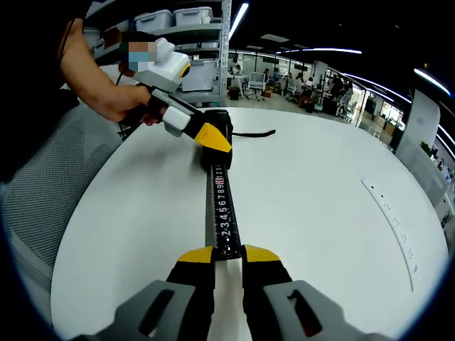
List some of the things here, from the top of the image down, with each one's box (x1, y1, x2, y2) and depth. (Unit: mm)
1. gray metal shelf: [176, 48, 220, 55]; 1517 mm
2. white office chair: [246, 72, 266, 101]; 3420 mm
3. white office chair: [278, 77, 287, 96]; 4343 mm
4. white office chair: [285, 79, 303, 102]; 3917 mm
5. gray metal shelf: [174, 87, 220, 103]; 907 mm
6. white office chair: [336, 94, 352, 116]; 3561 mm
7. white office chair: [342, 102, 358, 122]; 3588 mm

